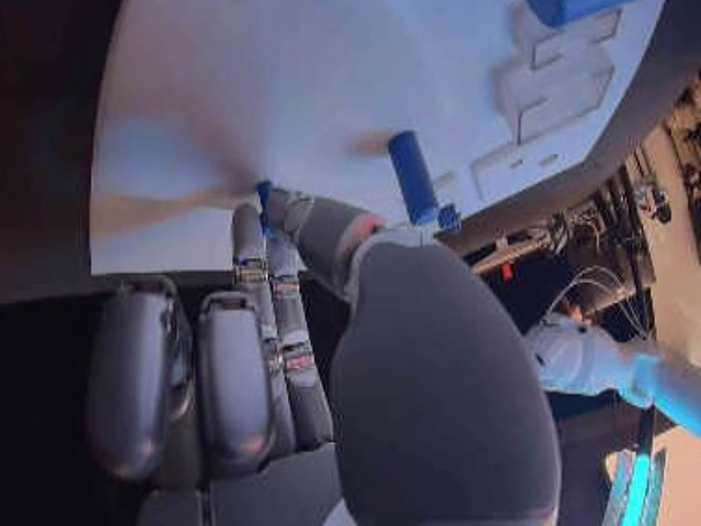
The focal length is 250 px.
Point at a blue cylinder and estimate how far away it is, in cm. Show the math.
Position in the image: (413, 177)
Endpoints: (400, 133), (427, 221)
Size in pixels = √((427 - 400)² + (221 - 133)²) = 92 px
Physical size ≈ 4.2 cm
Distance from the camera = focal length × physical size / size in pixels = 250 × 4.2 / 92 = 11.4 cm
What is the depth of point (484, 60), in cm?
8.8
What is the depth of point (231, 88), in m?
0.077
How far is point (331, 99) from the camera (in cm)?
9.9
